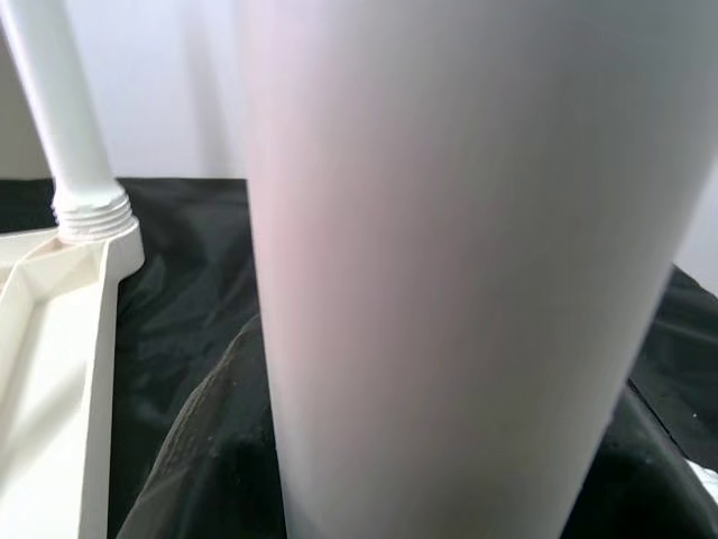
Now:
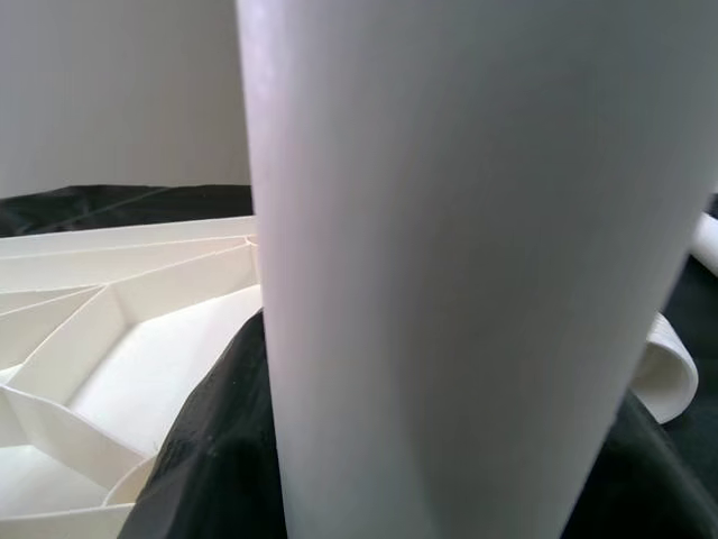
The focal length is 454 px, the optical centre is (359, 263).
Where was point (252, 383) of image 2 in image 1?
on the gripper
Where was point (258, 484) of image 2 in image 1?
on the gripper
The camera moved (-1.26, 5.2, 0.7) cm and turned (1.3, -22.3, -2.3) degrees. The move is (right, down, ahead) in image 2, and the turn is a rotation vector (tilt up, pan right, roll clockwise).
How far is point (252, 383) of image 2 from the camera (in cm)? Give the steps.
In image 1: it moves with the camera, so can't triangulate
Depth by eye ≈ 6.2 cm
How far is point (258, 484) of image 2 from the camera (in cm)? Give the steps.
In image 1: it moves with the camera, so can't triangulate
Depth by eye ≈ 5.8 cm
